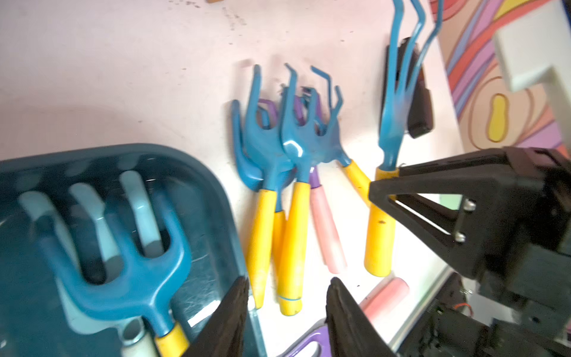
A grasp on the yellow handle near 292,261 requires a jaw opening of about 2.3cm.
